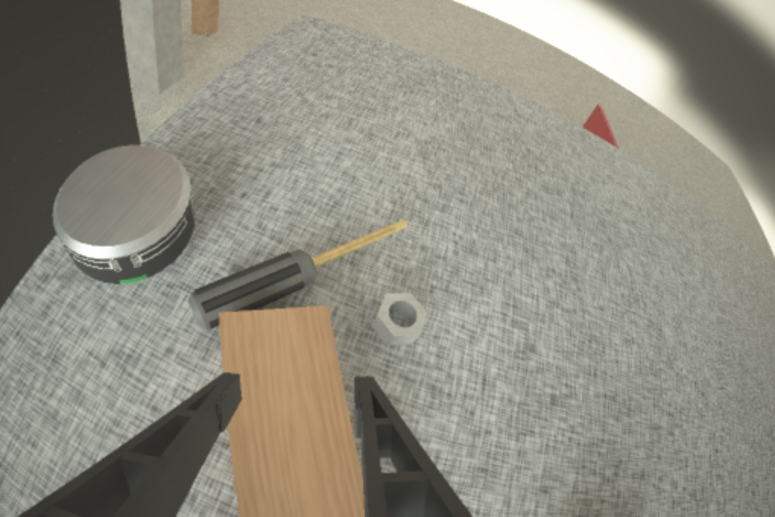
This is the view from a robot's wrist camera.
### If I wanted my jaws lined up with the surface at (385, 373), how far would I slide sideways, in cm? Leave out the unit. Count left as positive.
-3.4

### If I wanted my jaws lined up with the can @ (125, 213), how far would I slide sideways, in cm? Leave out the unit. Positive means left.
+10.3

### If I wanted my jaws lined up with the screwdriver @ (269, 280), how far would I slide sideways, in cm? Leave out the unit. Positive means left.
+2.6

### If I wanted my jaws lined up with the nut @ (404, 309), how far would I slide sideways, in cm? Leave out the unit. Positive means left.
-4.6

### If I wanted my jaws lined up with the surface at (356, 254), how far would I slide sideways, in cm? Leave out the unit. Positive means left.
-1.9

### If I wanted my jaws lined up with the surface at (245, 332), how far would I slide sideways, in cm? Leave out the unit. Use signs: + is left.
+3.1

